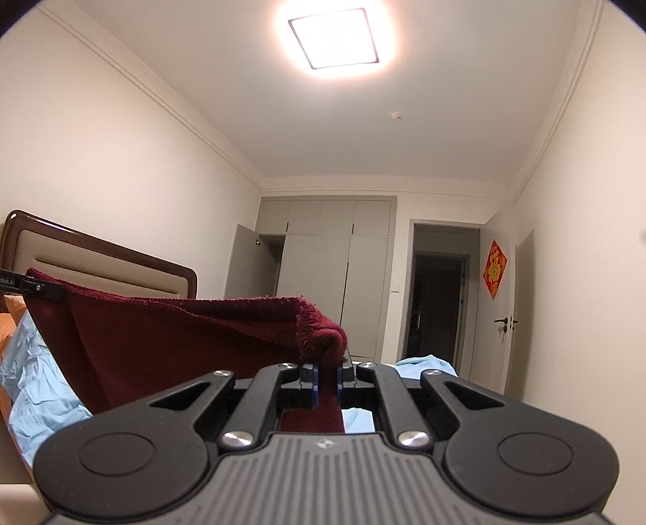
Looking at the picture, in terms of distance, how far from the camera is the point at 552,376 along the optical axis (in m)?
1.626

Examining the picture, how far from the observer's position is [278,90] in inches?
83.38

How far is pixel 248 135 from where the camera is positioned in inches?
111.30

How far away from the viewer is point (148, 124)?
1.928 m

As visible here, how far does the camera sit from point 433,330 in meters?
4.311

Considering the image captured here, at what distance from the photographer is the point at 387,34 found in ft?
4.623

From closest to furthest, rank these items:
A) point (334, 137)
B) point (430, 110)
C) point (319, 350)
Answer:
1. point (319, 350)
2. point (430, 110)
3. point (334, 137)

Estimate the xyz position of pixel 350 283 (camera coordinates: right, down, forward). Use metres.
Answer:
(0.262, 0.039, 3.232)

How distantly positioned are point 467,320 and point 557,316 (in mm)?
2252

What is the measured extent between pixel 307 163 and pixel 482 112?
6.653 feet

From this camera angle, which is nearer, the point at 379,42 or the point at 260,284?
the point at 379,42

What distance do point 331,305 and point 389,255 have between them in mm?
829

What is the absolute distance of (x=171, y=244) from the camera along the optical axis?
2.457 meters

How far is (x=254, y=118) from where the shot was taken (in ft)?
8.301

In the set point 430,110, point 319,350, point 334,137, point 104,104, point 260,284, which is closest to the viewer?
point 319,350

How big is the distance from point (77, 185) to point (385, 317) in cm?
302.5

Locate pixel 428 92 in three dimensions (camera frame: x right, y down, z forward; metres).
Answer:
(0.785, -1.435, 1.876)

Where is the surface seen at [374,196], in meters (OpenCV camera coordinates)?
(0.561, -0.965, 3.341)

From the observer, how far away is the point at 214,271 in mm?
3080

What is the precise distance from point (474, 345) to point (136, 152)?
3.621 metres

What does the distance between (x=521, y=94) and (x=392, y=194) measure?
190.1 cm

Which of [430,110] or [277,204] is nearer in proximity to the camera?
[430,110]

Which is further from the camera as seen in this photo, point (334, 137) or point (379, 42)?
point (334, 137)
